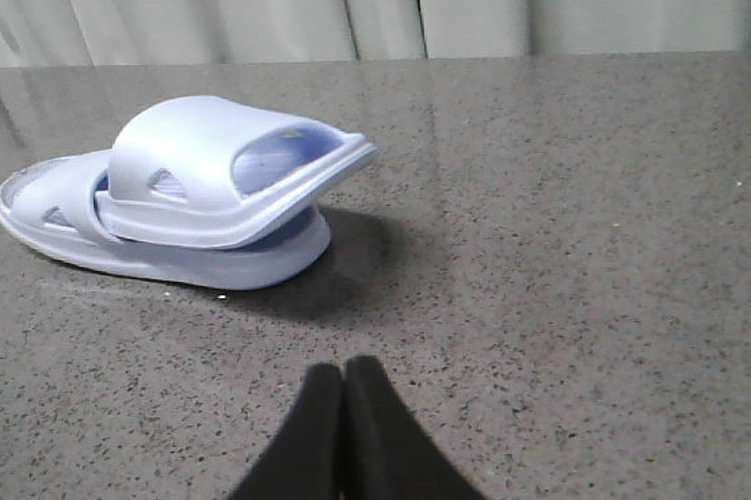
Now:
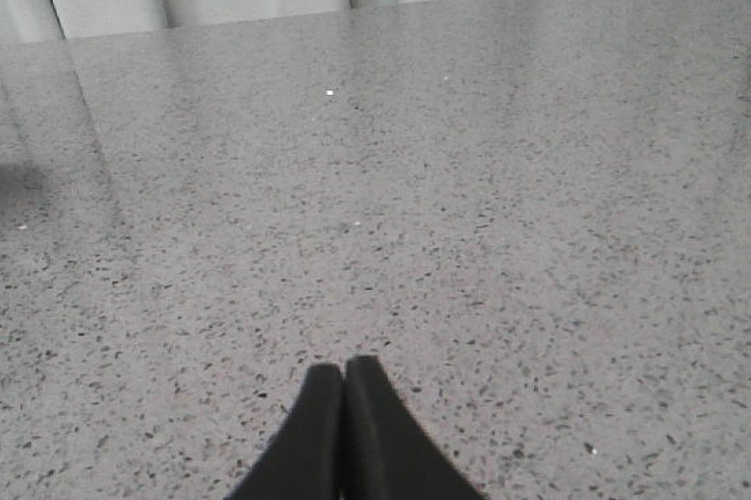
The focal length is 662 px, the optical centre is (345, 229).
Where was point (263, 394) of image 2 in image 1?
out of view
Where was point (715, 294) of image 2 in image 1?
out of view
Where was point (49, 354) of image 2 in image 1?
hidden
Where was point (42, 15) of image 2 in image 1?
[411, 35]
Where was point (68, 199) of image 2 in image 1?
[455, 282]
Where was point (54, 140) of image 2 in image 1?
[432, 197]
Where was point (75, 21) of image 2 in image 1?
[441, 43]
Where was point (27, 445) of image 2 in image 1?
out of view
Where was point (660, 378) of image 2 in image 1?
out of view
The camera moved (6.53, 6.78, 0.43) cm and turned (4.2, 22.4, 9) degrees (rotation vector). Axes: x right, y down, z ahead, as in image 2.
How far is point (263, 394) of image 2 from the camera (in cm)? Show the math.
In image 1: out of view, so can't triangulate
Depth by eye ~ 20.0 cm
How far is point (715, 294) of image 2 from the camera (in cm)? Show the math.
In image 1: out of view, so can't triangulate
Depth by eye ~ 21.5 cm
